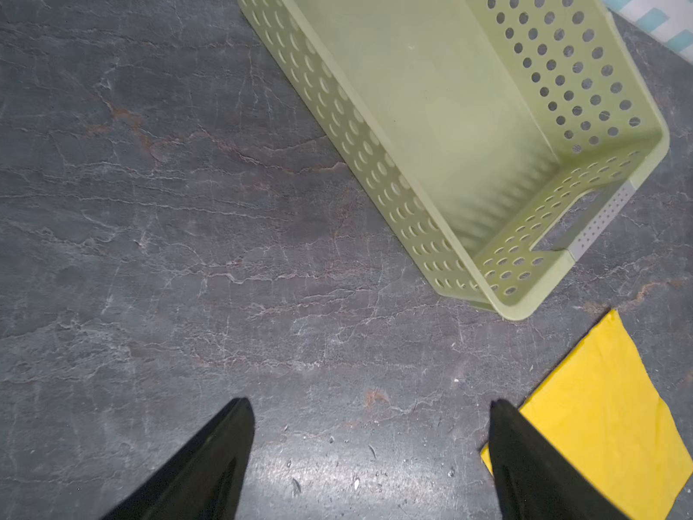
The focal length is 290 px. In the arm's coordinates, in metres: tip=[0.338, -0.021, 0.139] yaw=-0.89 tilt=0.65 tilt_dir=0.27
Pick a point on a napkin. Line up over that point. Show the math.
Napkin: pixel (603, 405)
Where the gripper would land: (315, 345)
Offset right in the image ≈ 0.285 m
Offset up in the image ≈ -0.070 m
Image right, in the arm's axes = (cos(yaw), sin(yaw)) = (cos(-0.89), sin(-0.89)) = (0.629, -0.777)
Image up, in the arm's axes = (-sin(yaw), cos(yaw)) = (0.777, 0.629)
Move = offset right · image right + offset up · image up = 0.285 · (0.629, -0.777) + (-0.070) · (0.777, 0.629) = (0.125, -0.265) m
Goal = tip + move = (0.338, -0.021) + (0.125, -0.265) = (0.463, -0.286) m
Distance to move = √(0.125² + (-0.265)²) = 0.293 m
Lined up already (within 0.02 m)? 0.293 ≥ 0.02, so no
